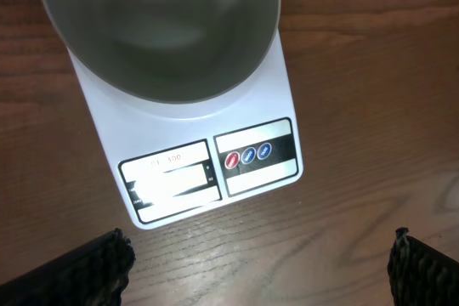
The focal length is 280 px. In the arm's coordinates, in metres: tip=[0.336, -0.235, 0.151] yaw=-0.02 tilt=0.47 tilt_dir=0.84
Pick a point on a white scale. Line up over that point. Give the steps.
White scale: at (201, 154)
Going straight down, the gripper lands at: (207, 177)
Gap right in the picture ≈ -0.004 m
Gap up in the picture ≈ 0.020 m
Picture right, in the arm's axes = (cos(yaw), sin(yaw)) = (cos(-0.02), sin(-0.02)) = (1.000, -0.020)
Picture up, in the arm's axes = (-sin(yaw), cos(yaw)) = (0.020, 1.000)
Move = gap right × picture right + gap up × picture up = -0.004 × (1.000, -0.020) + 0.020 × (0.020, 1.000) = (-0.004, 0.020) m
Goal = tip + move = (0.336, -0.235) + (-0.004, 0.020) = (0.332, -0.215) m
Distance to move = √((-0.004)² + 0.020²) = 0.02040 m
Already lined up (within 0.02 m)? 0.02040 ≥ 0.02, so no
